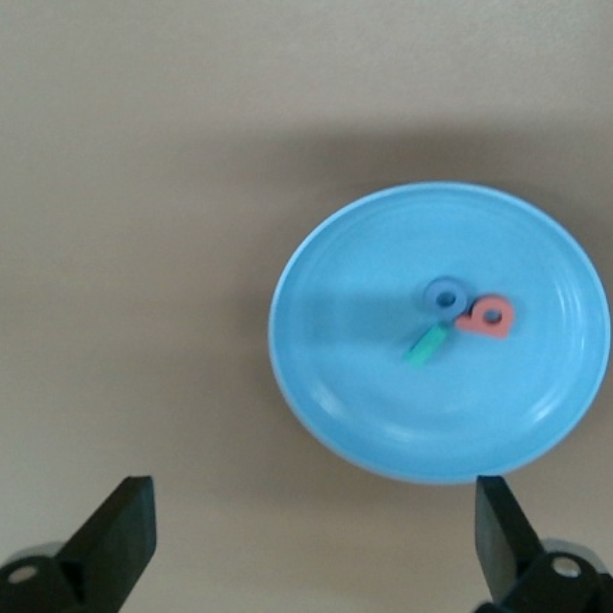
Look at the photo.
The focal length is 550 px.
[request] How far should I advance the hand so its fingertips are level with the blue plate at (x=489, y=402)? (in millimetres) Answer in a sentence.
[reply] For the fingertips to be even with the blue plate at (x=489, y=402), the arm must advance 182 mm.
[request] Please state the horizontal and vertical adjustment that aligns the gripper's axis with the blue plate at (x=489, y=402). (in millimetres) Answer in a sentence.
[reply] The sideways and vertical offset from the gripper's axis to the blue plate at (x=489, y=402) is 98 mm right and 31 mm down.
